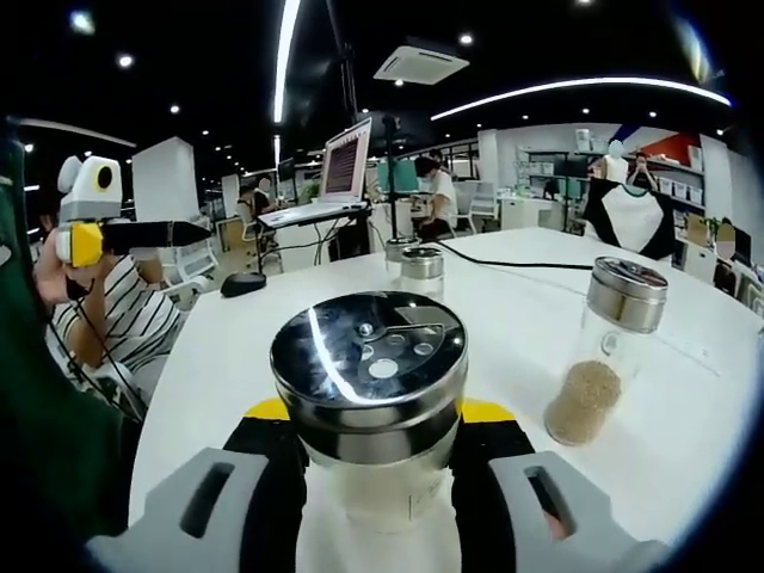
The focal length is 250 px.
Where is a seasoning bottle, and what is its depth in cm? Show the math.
Location: (423, 262)
Edge pixels: (401, 271), (443, 274)
Span in pixels = √((443 - 401)² + (274 - 271)²) = 42 px
True span ≈ 4.3 cm
Depth = focal length · true span / span in pixels = 250 · 4.3 / 42 = 25.6 cm
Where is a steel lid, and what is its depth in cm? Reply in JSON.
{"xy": [370, 361], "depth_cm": 6.3}
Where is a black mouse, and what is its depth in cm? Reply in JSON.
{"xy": [242, 283], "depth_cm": 43.3}
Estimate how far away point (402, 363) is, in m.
0.061
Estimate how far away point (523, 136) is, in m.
4.398
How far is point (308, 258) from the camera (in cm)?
192.5
